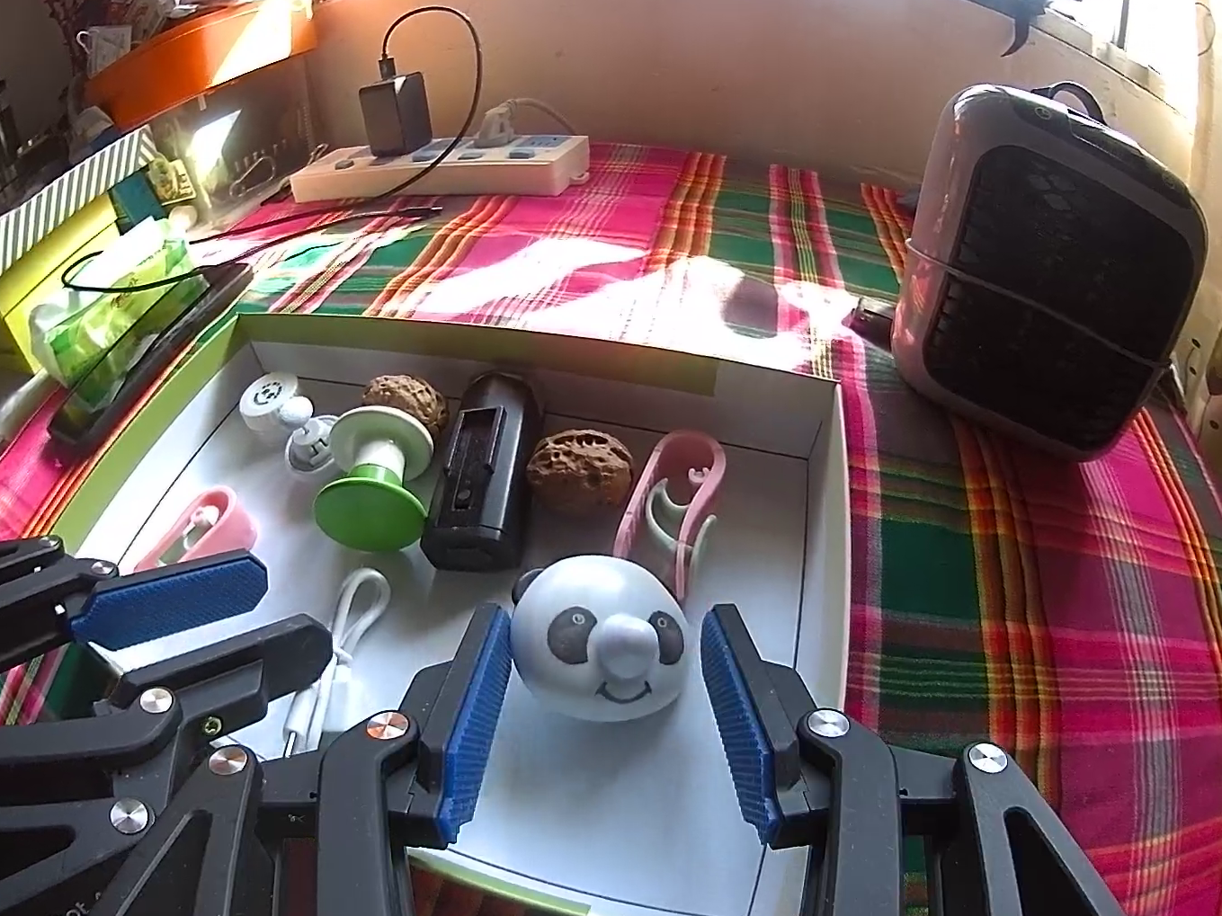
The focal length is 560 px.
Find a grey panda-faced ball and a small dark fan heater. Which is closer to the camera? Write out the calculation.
Grey panda-faced ball: at (597, 629), depth ≈ 11.5 cm
Small dark fan heater: at (1047, 305), depth ≈ 13.6 cm
Compare the depths: 11.5 < 13.6
Answer: grey panda-faced ball
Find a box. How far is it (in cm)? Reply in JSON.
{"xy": [607, 823], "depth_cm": 11.0}
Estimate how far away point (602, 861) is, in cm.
10.4
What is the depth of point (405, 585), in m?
0.152
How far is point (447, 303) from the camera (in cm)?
24.5
